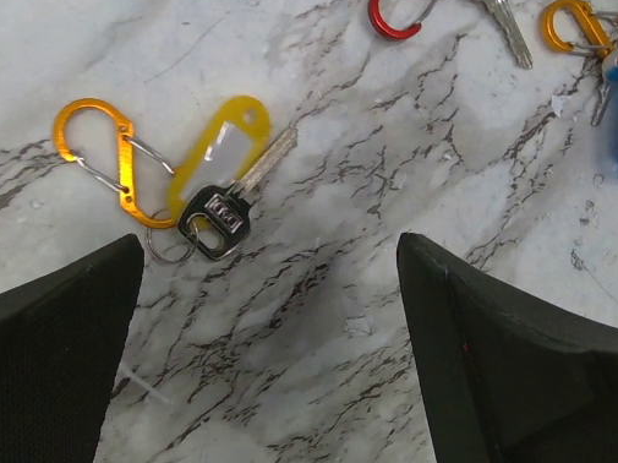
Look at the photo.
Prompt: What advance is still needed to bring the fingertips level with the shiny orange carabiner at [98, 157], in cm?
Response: 2.6 cm.

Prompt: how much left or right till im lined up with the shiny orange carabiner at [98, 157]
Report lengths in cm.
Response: Left by 5.6 cm.

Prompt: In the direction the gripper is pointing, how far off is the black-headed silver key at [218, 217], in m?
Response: 0.012 m.

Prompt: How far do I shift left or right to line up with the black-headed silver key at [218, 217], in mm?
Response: Left by 17 mm.

